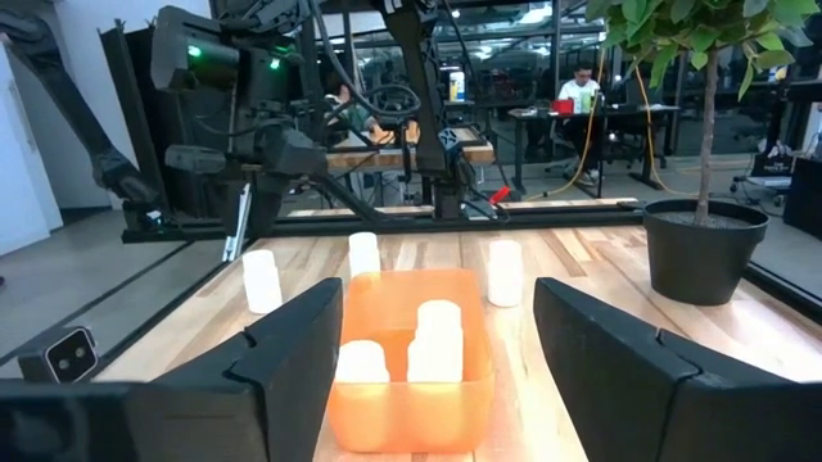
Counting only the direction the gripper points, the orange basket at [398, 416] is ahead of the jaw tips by 13 centimeters.
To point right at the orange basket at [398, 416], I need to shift 2 centimeters to the left and 16 centimeters down.
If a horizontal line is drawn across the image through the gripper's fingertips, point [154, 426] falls below it.
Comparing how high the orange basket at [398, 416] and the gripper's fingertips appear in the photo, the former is lower.
